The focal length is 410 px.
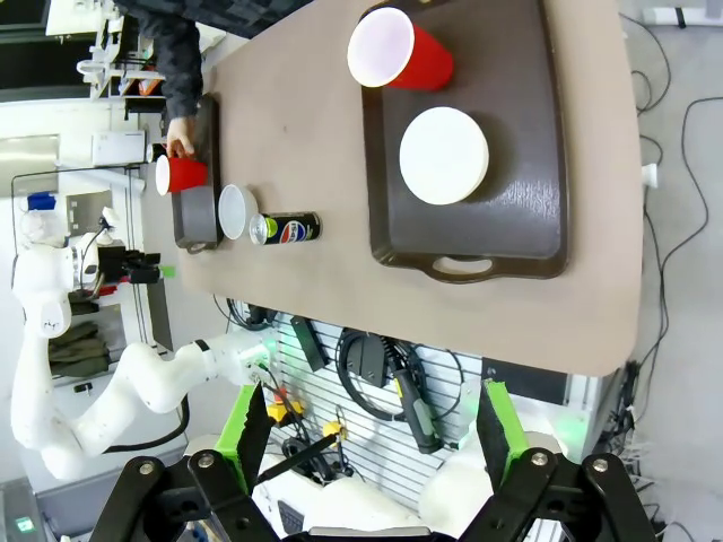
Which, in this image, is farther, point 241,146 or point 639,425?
point 639,425

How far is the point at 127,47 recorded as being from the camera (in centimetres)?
226.7

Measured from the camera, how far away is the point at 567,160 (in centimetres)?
38.5

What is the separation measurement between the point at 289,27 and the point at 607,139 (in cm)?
60.9

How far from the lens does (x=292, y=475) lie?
3.779ft

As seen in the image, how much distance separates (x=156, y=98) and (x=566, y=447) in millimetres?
3803

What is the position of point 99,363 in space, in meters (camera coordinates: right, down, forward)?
(-2.821, 0.878, 3.634)

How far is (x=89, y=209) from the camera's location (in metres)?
3.66

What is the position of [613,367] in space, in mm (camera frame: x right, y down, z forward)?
(280, 100, 401)

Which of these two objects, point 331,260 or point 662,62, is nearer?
point 331,260

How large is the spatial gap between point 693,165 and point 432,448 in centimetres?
111.1

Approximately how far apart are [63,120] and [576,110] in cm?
469.2

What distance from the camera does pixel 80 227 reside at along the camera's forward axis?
361.9 centimetres

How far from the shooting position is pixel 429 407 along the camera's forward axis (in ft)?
2.58

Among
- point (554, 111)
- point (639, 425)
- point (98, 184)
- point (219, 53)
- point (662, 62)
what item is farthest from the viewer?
point (98, 184)

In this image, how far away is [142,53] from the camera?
7.878 feet

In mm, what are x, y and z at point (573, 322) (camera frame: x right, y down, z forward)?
(237, 49, 431)

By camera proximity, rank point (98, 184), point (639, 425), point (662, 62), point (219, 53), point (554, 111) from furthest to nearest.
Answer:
1. point (98, 184)
2. point (219, 53)
3. point (639, 425)
4. point (662, 62)
5. point (554, 111)

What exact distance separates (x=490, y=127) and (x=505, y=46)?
104mm

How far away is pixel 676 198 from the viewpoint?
3.249ft

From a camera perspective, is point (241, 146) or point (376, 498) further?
point (241, 146)

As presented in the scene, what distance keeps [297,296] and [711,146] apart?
4.090 feet

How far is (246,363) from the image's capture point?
3.596ft
